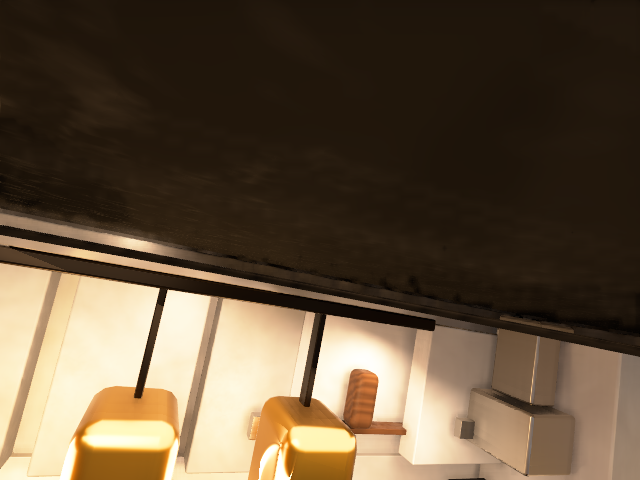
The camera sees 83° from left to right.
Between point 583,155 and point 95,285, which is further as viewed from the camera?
point 95,285

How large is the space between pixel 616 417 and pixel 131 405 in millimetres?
2153

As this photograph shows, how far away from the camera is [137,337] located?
145.4cm

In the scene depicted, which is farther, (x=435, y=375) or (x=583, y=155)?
(x=435, y=375)

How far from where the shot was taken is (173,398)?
116.7 centimetres

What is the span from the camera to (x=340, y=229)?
1.422 feet

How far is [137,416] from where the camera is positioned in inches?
37.87

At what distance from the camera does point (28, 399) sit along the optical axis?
150.2 centimetres

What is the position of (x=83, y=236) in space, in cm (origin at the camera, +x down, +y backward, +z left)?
(-1.5, -160.1, 104.6)

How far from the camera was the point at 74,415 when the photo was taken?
136.2cm

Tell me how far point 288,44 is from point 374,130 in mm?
58

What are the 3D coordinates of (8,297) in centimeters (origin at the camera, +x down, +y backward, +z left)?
(20.7, -130.0, 111.9)

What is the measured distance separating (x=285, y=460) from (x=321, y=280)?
41.88 inches

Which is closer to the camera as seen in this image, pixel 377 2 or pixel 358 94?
pixel 377 2

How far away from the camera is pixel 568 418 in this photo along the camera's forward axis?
1.90 m

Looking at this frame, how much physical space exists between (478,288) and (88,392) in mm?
1445

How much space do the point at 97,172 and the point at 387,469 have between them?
233.0 centimetres

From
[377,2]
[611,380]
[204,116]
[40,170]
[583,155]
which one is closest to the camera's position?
[377,2]

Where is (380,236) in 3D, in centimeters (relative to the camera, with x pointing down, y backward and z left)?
(-0.4, -42.9, -7.2)

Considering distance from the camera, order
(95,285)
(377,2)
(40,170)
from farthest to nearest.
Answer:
(95,285), (40,170), (377,2)

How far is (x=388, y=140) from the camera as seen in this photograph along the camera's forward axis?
164 millimetres

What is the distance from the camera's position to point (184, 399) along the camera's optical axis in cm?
151.2

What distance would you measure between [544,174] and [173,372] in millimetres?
1618
